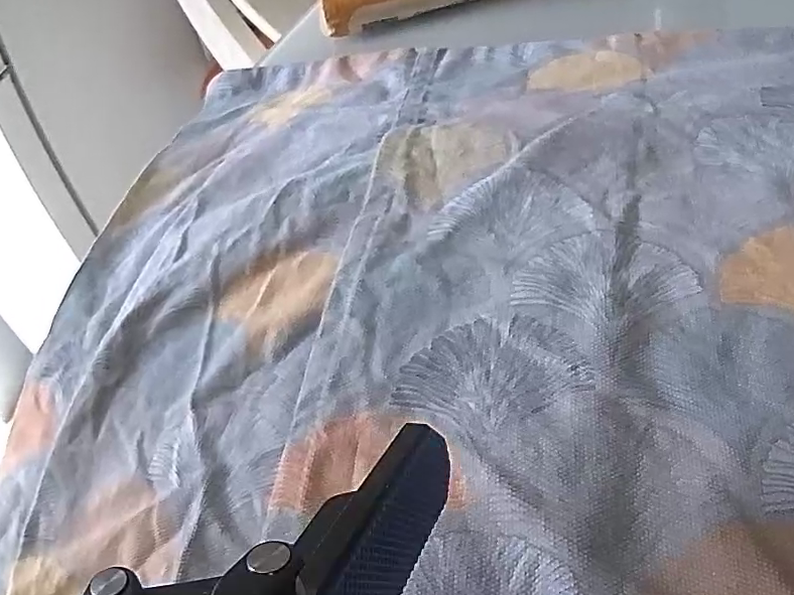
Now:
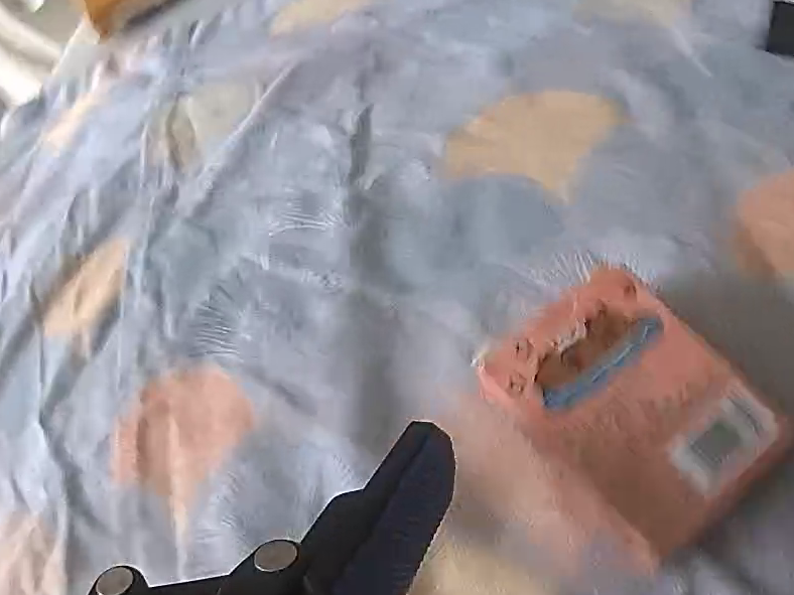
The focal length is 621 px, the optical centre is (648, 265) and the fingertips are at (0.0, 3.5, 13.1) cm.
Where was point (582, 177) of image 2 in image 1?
out of view
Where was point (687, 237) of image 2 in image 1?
out of view
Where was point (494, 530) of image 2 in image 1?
out of view
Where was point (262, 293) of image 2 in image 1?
[496, 362]
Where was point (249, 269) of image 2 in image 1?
[484, 332]
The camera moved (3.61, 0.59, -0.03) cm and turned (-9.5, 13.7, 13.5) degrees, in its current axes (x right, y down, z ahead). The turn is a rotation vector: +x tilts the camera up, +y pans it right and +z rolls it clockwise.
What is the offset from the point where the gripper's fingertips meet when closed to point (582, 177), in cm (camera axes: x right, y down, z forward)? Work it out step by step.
Match in image 1: out of view, so can't triangulate
Estimated depth ≈ 17.9 cm
Right of the camera = (x − centre x) × depth ÷ focal length = (582 − 648) × 17.9 ÷ 621 = -1.9 cm
Down from the camera = (y − centre y) × depth ÷ focal length = (177 − 265) × 17.9 ÷ 621 = -2.5 cm
From the fingertips = (right, down, depth) − fingertips = (-1.9, -2.5, 17.9) − (0.0, 3.5, 13.1) = (-1.9, -6.0, 4.8) cm
Between the fingers? no
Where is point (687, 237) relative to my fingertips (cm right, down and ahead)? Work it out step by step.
Match in image 1: out of view, so can't triangulate
Estimated depth ≈ 16.7 cm
Right of the camera = (x − centre x) × depth ÷ focal length = (687 − 648) × 16.7 ÷ 621 = 1.0 cm
Down from the camera = (y − centre y) × depth ÷ focal length = (237 − 265) × 16.7 ÷ 621 = -0.8 cm
From the fingertips = (right, down, depth) − fingertips = (1.0, -0.8, 16.7) − (0.0, 3.5, 13.1) = (1.0, -4.3, 3.6) cm
Between the fingers? no
